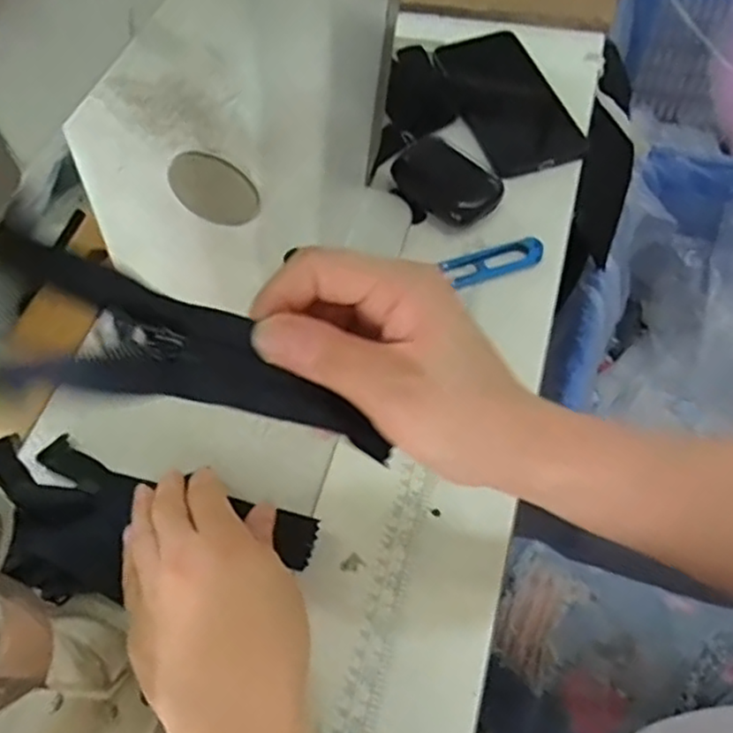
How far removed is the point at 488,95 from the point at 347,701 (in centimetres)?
47.8

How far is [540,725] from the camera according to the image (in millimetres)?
510

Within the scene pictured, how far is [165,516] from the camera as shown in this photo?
359 millimetres

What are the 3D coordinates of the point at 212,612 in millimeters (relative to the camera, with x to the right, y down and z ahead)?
(-68, 108, 306)

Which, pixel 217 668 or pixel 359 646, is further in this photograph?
pixel 359 646

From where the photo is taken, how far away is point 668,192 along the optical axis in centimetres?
82.7

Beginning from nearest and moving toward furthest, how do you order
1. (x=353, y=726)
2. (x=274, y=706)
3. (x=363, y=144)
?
1. (x=274, y=706)
2. (x=353, y=726)
3. (x=363, y=144)

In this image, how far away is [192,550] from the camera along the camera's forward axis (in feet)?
1.10

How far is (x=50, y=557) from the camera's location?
0.37 m

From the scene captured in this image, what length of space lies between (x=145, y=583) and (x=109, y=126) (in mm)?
221

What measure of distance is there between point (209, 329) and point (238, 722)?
15.6 centimetres

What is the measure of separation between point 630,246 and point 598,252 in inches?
12.51

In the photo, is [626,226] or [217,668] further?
[626,226]

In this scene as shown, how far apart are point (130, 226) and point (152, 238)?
1.4 cm

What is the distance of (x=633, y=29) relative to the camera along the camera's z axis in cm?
120.3

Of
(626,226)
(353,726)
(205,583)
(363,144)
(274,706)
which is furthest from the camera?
(626,226)

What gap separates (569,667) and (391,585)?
20.4cm

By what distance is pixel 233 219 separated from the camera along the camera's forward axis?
0.36 m

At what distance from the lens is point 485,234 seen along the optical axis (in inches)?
20.36

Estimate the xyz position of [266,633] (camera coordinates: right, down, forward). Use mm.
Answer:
(-43, 115, 299)

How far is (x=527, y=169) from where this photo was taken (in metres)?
0.56

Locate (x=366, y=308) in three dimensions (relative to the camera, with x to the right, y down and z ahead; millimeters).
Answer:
(0, -21, 258)

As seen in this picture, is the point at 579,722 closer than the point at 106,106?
No
